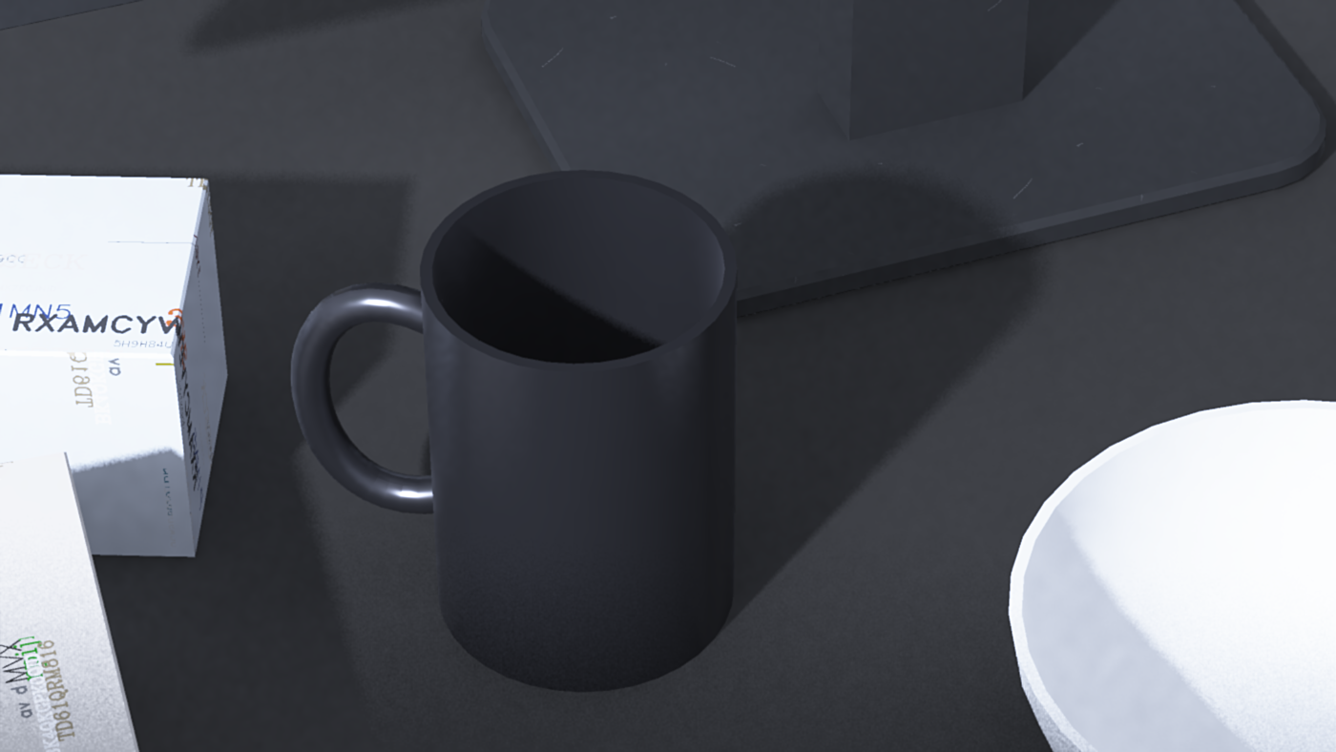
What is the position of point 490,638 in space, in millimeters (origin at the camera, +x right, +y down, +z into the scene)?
(-45, 67, 1038)

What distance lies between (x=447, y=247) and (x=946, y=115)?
9.38 inches

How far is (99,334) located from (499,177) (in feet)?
0.633

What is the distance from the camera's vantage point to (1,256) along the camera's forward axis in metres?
1.061

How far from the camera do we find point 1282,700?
103.1cm

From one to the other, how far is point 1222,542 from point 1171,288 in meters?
0.132

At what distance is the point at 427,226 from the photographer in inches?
46.53

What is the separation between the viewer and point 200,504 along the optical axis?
1.086 m

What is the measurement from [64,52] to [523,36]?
14.1 centimetres

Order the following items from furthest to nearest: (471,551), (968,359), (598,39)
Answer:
(598,39) > (968,359) > (471,551)

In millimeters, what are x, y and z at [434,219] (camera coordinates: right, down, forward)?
(-67, -45, 1184)

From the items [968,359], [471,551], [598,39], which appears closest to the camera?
[471,551]

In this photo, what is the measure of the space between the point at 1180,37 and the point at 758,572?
0.844 ft

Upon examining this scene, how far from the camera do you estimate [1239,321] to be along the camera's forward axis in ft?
3.768

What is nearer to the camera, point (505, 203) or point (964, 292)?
point (505, 203)

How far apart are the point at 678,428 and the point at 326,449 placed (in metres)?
0.106

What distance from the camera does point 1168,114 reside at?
1.204m

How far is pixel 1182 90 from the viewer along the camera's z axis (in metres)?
1.213

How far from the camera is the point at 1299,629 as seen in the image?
3.429 ft

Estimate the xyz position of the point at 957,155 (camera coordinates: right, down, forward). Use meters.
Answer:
(0.084, -0.064, 1.190)

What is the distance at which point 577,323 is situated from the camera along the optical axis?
105.6cm

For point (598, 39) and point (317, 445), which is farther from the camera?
point (598, 39)

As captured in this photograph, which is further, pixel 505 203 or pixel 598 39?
pixel 598 39
